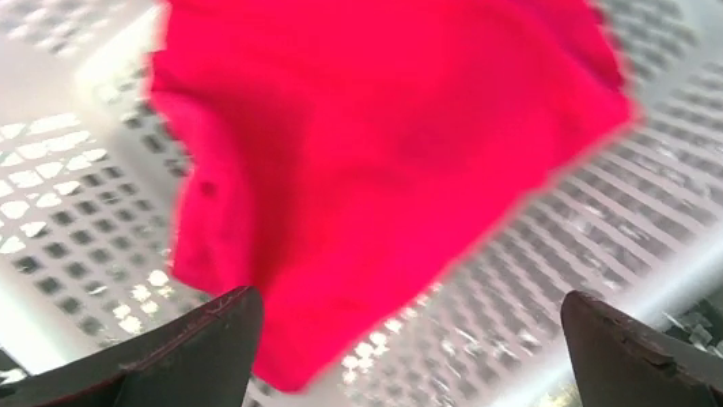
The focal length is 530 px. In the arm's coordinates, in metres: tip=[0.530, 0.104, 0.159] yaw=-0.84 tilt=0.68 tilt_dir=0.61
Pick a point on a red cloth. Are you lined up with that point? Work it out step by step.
Red cloth: at (379, 71)
Spot straight below the gripper: (393, 235)
Offset right in the picture ≈ -0.006 m
Offset up in the picture ≈ 0.075 m
Picture right, in the arm's axes = (cos(yaw), sin(yaw)) = (cos(-0.84), sin(-0.84)) = (0.667, -0.745)
Picture up, in the arm's axes = (-sin(yaw), cos(yaw)) = (0.745, 0.667)
Move = offset right · picture right + offset up · picture up = -0.006 · (0.667, -0.745) + 0.075 · (0.745, 0.667) = (0.052, 0.054) m
Target = tip + move = (0.530, 0.104) + (0.052, 0.054) = (0.582, 0.158) m
Distance to move = √(0.052² + 0.054²) = 0.075 m
Lined up (within 0.02 m)? 0.075 ≥ 0.02, so no
